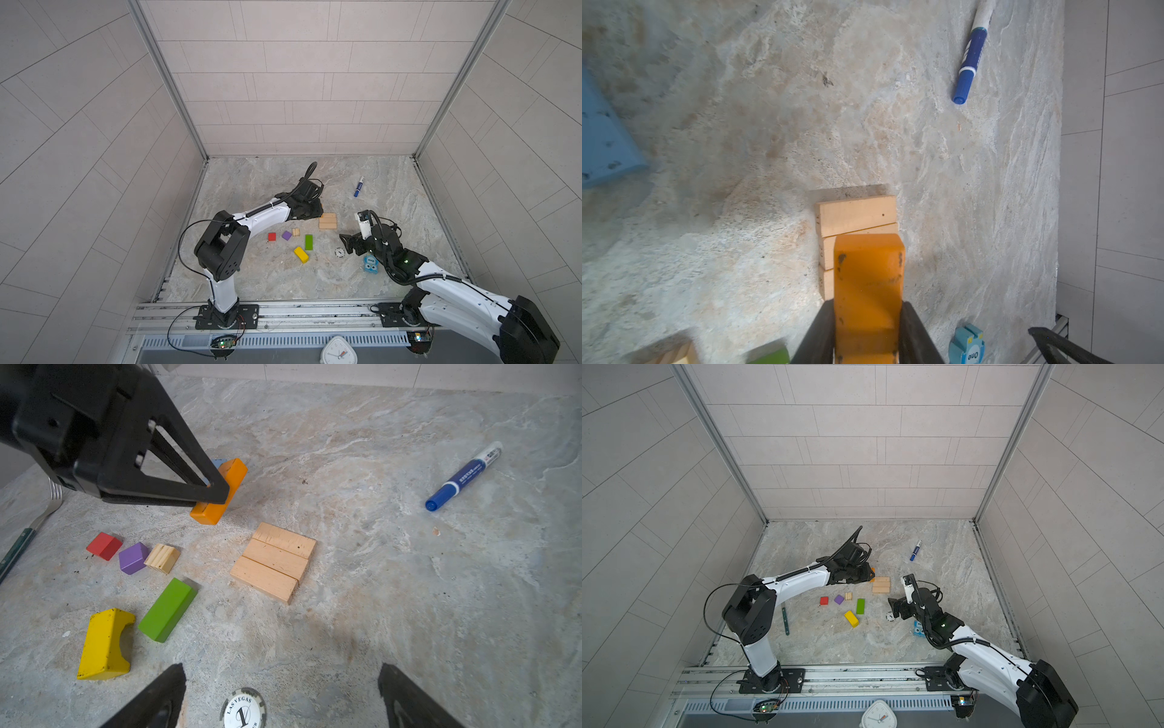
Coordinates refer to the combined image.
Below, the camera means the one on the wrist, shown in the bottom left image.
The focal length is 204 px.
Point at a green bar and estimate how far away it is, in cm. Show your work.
Pixel: (166, 610)
Endpoints: (155, 602), (180, 618)
Size in pixels = sqrt((180 - 155)**2 + (618 - 602)**2) = 30 px
Actual size ~ 3.2 cm
Depth = focal length * actual size / size in pixels = 204 * 3.2 / 30 = 21.8 cm
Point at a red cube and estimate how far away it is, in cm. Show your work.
Pixel: (104, 545)
Endpoints: (95, 539), (114, 554)
Size in pixels = sqrt((114 - 95)**2 + (554 - 539)**2) = 24 px
Actual size ~ 3.4 cm
Depth = focal length * actual size / size in pixels = 204 * 3.4 / 24 = 28.9 cm
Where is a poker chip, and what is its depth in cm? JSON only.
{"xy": [241, 709], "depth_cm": 17.9}
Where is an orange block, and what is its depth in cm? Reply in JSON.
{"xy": [235, 478], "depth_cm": 17.8}
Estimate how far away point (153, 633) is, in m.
0.211
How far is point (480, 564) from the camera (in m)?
0.209
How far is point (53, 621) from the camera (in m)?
0.253
